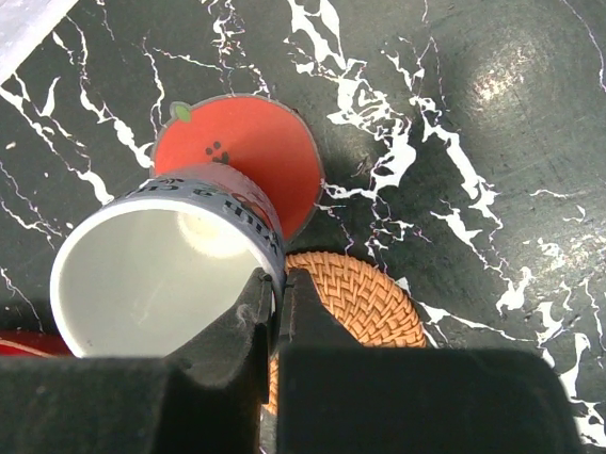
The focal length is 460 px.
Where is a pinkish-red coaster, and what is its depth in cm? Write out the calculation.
Position in the image: (242, 150)
Edge pixels: (180, 119), (319, 190)
Span in pixels = √((319 - 180)² + (190 - 119)²) = 156 px
Actual span ≈ 7.6 cm
Depth = focal length · actual span / span in pixels = 460 · 7.6 / 156 = 22.4 cm
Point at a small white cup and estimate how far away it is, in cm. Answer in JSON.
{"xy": [152, 273], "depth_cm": 17.3}
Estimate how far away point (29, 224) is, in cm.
26.3
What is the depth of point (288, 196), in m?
0.22
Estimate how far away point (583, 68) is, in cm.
17.5
